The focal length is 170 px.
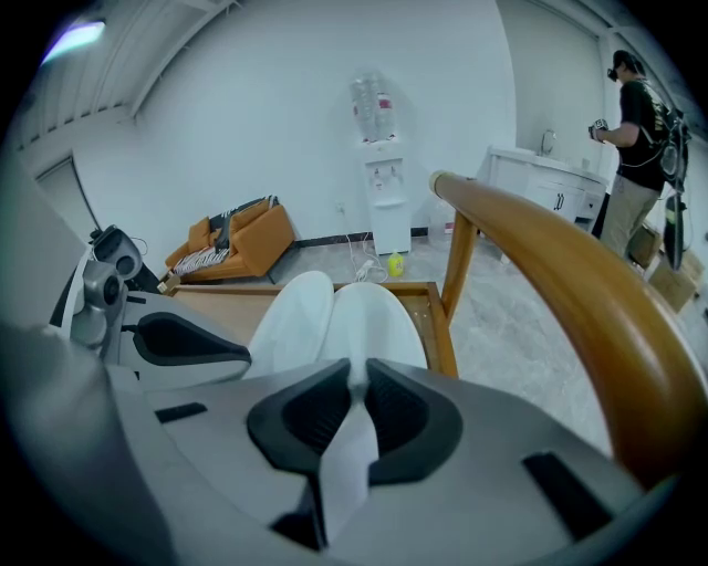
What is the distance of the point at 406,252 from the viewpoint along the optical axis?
1.375 metres

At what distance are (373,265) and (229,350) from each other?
1.248m

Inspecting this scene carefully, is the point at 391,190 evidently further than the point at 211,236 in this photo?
No

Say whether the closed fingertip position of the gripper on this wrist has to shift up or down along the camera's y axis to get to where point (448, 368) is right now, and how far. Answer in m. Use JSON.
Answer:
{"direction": "down", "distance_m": 0.024}

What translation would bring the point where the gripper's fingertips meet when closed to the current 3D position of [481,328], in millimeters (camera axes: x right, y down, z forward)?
(666, 219, 659)

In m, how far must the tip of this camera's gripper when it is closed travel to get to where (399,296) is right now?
0.119

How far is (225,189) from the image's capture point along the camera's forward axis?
138.9 cm

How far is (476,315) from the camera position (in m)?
0.831

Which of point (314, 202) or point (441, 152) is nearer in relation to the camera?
point (441, 152)

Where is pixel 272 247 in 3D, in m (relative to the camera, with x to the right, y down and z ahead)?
(-0.783, -0.285, 1.378)

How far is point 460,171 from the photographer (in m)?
1.073

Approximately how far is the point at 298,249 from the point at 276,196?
2.010 ft

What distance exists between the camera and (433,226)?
1288 mm

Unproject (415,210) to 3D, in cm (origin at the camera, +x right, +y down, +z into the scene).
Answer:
(48.6, -60.1, 136.6)

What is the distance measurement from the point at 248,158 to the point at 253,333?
1.792 m

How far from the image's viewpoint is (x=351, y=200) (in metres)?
1.402

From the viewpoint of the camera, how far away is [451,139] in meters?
0.928

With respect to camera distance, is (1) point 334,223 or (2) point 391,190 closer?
(2) point 391,190

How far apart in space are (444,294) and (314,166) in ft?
4.946

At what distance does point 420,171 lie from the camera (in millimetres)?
1140

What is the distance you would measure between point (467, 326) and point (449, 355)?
0.856 meters

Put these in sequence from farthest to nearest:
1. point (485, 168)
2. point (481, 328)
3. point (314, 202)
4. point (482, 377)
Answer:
point (314, 202) > point (485, 168) > point (481, 328) > point (482, 377)

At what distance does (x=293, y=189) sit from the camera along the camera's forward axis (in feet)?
4.535

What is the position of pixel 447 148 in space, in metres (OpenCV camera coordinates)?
(0.659, -0.984, 0.981)

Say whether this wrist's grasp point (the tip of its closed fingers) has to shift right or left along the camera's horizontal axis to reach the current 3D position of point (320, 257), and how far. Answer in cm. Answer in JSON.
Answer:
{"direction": "left", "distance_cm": 38.2}

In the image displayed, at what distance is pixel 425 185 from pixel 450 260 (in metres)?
1.370

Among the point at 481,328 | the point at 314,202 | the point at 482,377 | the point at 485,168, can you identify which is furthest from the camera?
the point at 314,202
